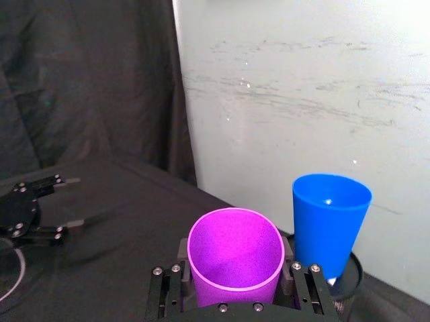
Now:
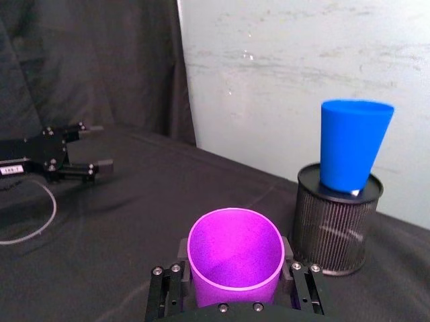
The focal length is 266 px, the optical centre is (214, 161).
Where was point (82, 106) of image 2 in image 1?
[79, 134]
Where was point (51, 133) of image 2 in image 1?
[23, 189]
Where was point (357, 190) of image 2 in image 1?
[333, 279]
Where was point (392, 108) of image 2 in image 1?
[370, 193]
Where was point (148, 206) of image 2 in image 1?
[128, 259]
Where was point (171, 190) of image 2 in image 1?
[154, 237]
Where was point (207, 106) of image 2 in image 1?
[206, 130]
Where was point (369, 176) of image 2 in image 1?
[350, 255]
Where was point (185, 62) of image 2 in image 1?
[183, 86]
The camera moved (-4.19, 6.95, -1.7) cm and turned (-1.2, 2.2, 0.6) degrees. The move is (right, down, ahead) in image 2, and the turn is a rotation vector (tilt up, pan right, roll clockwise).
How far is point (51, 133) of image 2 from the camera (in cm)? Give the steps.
Match in image 1: (23, 189)
Lens distortion: small
With the camera's turn undone = (23, 189) rotated by (1.2, -2.2, -0.6) degrees = (8, 186)
Shift in y = 186 − 133 = 53 px
Pixels from centre = 186 − 161 = 25 px
Depth = (focal length × move down − pixels from centre × move ahead) / shift = (266 × 6.95 − 25 × (-1.7)) / 53 = (1848.7 − (-42.5)) / 53 = 1891.2 / 53 = 35.7 cm
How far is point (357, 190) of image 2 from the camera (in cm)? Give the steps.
Match in image 1: (333, 279)
Lens distortion: small
With the camera's turn undone = (333, 279) rotated by (1.2, -2.2, -0.6) degrees = (321, 269)
Shift in y = 269 − 190 = 79 px
Pixels from centre = 269 − 161 = 108 px
Depth = (focal length × move down − pixels from centre × move ahead) / shift = (266 × 6.95 − 108 × (-1.7)) / 79 = (1848.7 − (-183.6)) / 79 = 2032.3 / 79 = 25.7 cm
